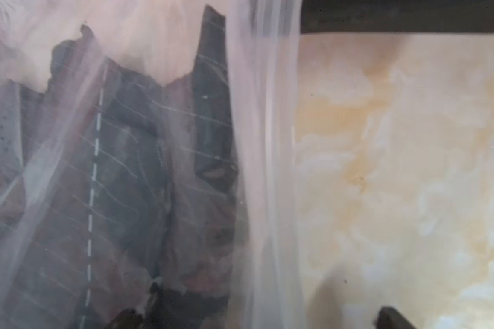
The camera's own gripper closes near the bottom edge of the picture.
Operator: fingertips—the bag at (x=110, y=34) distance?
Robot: The bag at (x=110, y=34) is 19.3 centimeters away.
